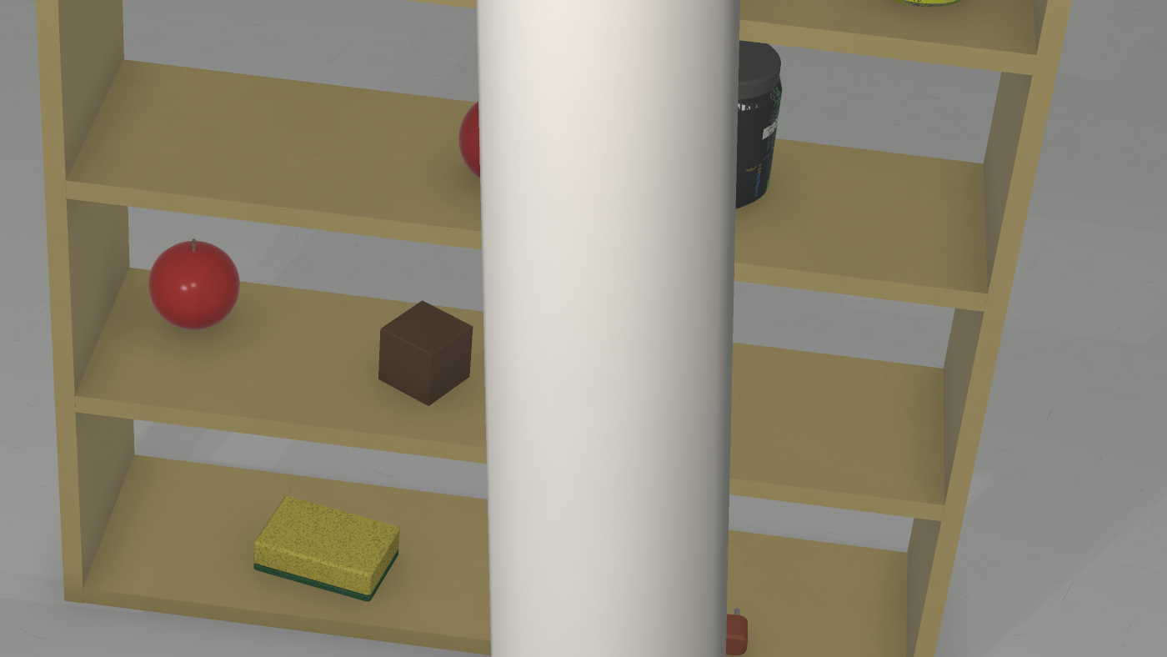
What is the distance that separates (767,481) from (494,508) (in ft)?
4.17

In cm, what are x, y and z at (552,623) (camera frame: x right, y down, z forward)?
(-0.8, 7.7, 70.4)

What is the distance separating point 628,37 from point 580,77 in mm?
15

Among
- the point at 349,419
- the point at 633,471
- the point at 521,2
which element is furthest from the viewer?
the point at 349,419

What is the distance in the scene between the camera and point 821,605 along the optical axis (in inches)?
84.47

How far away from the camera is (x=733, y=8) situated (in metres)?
0.65

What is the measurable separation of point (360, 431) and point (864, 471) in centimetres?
37.2

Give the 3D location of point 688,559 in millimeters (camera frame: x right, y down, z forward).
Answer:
(27, 60, 701)

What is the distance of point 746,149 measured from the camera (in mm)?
1872

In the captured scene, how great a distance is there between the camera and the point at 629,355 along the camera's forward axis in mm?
666

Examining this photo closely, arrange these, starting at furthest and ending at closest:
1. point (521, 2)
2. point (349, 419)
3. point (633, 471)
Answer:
point (349, 419) > point (633, 471) > point (521, 2)

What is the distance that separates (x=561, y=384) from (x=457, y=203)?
4.012 feet

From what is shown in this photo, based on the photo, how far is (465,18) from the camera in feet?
9.47

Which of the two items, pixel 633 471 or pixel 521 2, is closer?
pixel 521 2

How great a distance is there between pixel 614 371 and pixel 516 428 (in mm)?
34

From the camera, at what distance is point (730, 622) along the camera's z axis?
208.9 cm

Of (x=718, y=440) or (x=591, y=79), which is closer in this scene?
(x=591, y=79)

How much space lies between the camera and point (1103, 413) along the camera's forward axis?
240.6 cm

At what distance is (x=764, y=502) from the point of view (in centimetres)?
226.8

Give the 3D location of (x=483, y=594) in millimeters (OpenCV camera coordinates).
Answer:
(-79, 209, 2125)

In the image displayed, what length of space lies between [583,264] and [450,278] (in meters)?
1.84

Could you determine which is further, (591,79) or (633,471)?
(633,471)

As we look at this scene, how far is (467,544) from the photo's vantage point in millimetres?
2172
